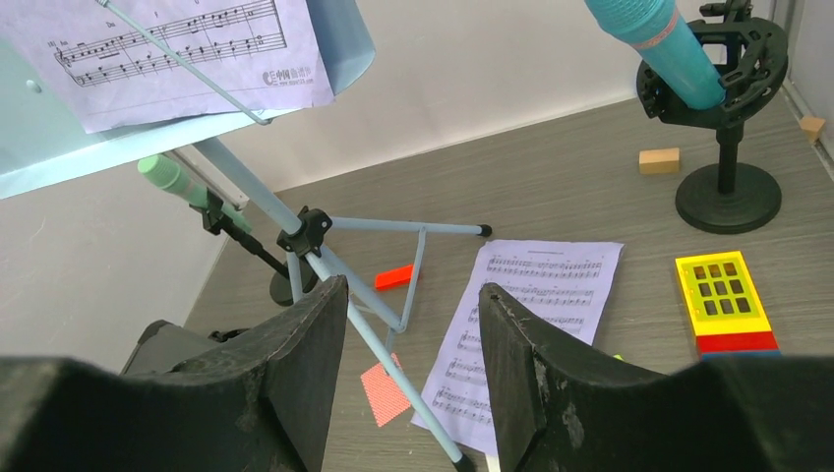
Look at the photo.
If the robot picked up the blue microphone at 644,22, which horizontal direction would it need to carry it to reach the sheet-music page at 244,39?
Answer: left
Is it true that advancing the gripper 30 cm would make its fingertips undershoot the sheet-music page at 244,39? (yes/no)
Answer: no
